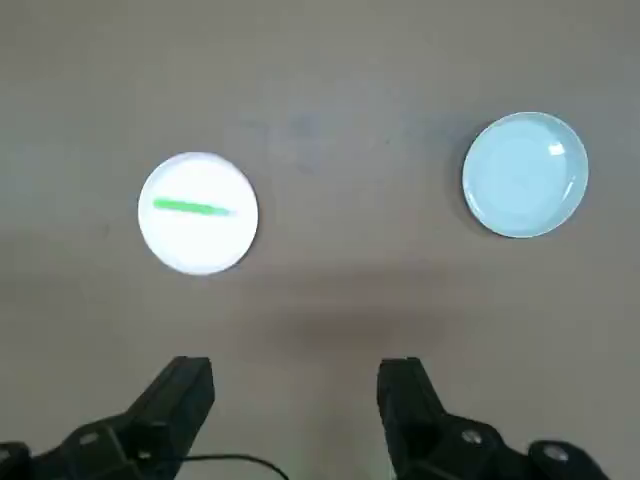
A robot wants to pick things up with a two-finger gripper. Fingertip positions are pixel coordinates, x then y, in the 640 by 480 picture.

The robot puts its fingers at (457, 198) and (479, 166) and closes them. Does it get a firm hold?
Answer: No

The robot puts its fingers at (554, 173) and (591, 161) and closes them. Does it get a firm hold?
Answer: Yes

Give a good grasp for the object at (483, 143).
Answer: [[521, 217], [522, 242]]

